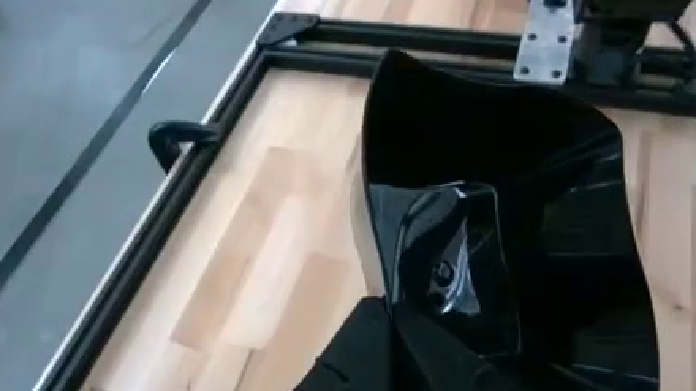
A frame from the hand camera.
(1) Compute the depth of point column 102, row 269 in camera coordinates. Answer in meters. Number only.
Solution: 1.544
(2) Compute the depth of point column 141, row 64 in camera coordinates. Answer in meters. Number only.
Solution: 2.171
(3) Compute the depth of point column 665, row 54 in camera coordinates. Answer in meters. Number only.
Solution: 0.514
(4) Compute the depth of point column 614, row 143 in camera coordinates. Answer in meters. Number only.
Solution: 0.150
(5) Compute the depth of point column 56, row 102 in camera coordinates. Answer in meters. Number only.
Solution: 2.107
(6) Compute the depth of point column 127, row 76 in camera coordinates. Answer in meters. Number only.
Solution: 2.133
